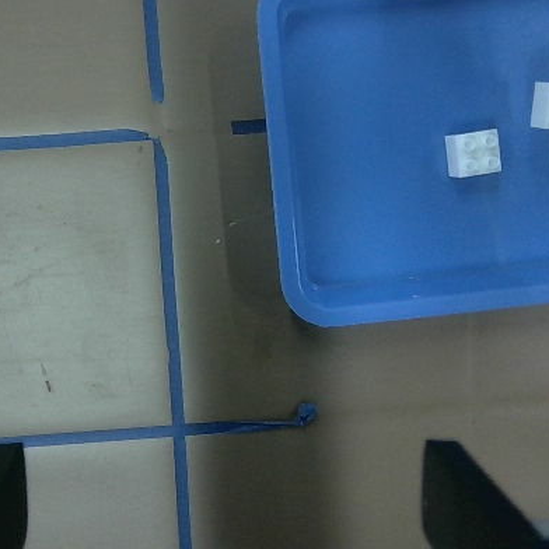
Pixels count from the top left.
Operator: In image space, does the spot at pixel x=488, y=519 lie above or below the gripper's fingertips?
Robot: below
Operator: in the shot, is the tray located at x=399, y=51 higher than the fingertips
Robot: yes
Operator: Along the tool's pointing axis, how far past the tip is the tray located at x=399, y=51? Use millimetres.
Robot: 351
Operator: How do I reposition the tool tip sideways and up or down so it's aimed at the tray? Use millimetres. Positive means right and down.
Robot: (+157, -147)
